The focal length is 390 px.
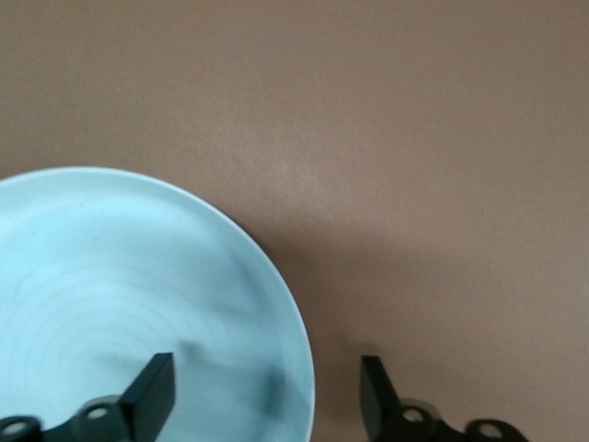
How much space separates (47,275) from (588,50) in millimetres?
266

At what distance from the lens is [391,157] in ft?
0.58

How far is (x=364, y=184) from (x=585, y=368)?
13.7 cm

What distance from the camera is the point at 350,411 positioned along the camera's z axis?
177 mm

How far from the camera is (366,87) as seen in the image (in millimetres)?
175

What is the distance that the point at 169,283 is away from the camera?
0.563 feet

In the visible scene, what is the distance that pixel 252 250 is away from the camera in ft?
0.53

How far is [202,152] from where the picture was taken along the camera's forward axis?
0.17m

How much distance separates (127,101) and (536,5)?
0.623 ft

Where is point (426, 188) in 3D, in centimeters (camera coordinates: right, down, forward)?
(6.0, -1.5, 17.7)

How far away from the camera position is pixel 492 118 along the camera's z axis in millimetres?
177

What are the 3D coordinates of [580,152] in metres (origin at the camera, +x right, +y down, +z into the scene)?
(0.133, -0.032, 0.179)

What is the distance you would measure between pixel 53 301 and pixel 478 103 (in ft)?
0.69

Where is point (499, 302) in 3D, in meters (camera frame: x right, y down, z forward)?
(0.096, 0.038, 0.178)

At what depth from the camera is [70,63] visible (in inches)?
6.74

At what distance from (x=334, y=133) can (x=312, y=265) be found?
60 mm

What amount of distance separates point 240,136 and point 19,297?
12.2 cm

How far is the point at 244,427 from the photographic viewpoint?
173 mm
